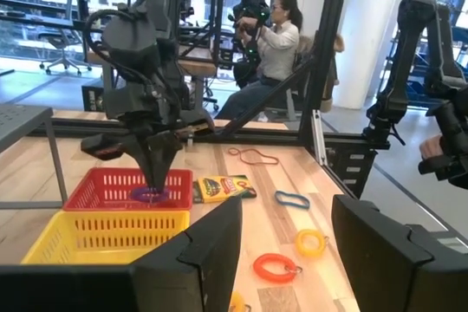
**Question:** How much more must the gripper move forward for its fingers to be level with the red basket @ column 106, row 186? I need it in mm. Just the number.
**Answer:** 299

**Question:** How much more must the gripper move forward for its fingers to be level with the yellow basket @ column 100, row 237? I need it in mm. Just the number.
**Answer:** 197

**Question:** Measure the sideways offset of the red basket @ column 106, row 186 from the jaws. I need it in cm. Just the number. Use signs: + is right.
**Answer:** -26.1

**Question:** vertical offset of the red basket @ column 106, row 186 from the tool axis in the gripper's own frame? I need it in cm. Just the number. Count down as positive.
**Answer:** 13.5

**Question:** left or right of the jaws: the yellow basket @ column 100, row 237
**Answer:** left

